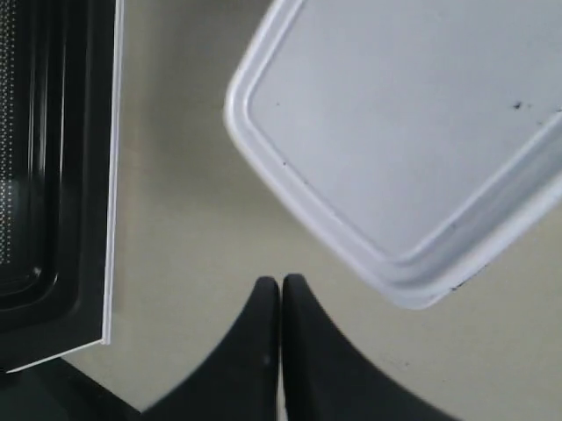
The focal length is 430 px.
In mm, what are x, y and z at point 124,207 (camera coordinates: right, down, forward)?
(-128, 14, 359)

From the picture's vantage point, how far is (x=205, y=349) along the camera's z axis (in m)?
0.31

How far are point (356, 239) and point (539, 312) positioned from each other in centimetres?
9.0

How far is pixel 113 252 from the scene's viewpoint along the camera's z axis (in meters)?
0.35

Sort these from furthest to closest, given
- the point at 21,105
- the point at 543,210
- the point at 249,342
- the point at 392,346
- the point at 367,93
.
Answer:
the point at 21,105
the point at 392,346
the point at 367,93
the point at 543,210
the point at 249,342

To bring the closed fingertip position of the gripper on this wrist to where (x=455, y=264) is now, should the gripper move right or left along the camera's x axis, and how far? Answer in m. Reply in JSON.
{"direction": "right", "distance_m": 0.063}

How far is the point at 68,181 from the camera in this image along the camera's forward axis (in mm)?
316

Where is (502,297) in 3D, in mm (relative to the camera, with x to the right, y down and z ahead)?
(103, 49, 201)

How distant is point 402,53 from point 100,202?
0.26 meters

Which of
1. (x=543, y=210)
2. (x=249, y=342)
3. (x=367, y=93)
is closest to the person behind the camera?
(x=249, y=342)

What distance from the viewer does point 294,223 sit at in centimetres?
26.5

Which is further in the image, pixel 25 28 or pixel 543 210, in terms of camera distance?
pixel 25 28

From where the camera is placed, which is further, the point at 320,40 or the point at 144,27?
the point at 144,27

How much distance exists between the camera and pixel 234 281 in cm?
29.3

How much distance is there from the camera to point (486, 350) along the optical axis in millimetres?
205

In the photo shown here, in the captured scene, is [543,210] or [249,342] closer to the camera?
[249,342]

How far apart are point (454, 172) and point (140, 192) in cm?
25.8

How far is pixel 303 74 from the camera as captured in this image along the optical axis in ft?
0.64

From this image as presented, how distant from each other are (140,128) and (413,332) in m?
0.25

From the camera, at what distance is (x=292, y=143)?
0.20 m

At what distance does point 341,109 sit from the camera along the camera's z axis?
184 millimetres

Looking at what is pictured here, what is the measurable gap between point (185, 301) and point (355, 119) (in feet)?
0.67

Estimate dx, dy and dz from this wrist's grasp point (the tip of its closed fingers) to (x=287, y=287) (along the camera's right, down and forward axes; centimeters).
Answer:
(0.3, -0.8, -1.4)

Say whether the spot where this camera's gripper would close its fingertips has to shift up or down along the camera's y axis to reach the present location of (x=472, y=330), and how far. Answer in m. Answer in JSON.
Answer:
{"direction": "down", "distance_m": 0.035}

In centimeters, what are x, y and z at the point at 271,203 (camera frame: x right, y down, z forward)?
(-0.5, 0.8, 27.6)

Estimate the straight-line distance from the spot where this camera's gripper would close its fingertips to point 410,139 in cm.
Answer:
8.8

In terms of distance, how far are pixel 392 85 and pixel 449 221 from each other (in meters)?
0.06
